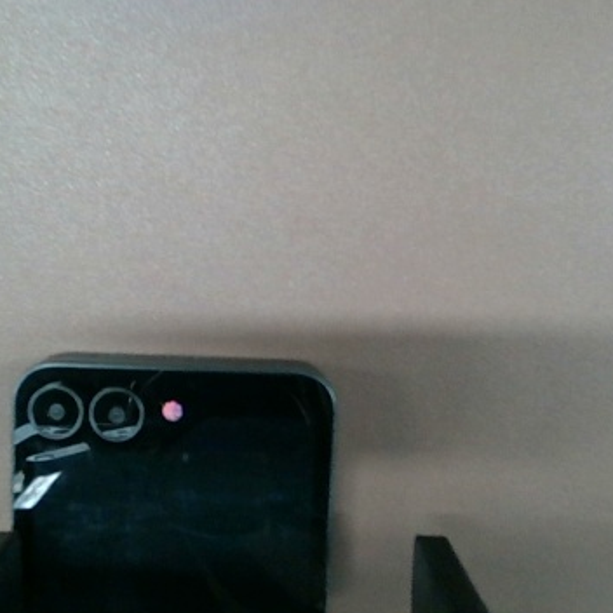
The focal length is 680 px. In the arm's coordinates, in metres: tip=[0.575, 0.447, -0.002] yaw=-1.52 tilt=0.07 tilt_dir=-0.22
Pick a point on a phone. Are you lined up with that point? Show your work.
Phone: at (171, 474)
Where the gripper would land: (222, 552)
Gap right in the image ~ -0.010 m
Gap up in the image ~ 0.025 m
Image right, in the arm's axes = (cos(yaw), sin(yaw)) = (cos(-1.52), sin(-1.52)) = (0.051, -0.999)
Image up, in the arm's axes = (-sin(yaw), cos(yaw)) = (0.999, 0.051)
Move = gap right * image right + gap up * image up = -0.010 * (0.051, -0.999) + 0.025 * (0.999, 0.051) = (0.024, 0.011) m
Goal = tip + move = (0.575, 0.447) + (0.024, 0.011) = (0.599, 0.458) m
Distance to move = sqrt(0.024**2 + 0.011**2) = 0.026 m
Lined up (within 0.02 m)? 0.026 >= 0.02, so no
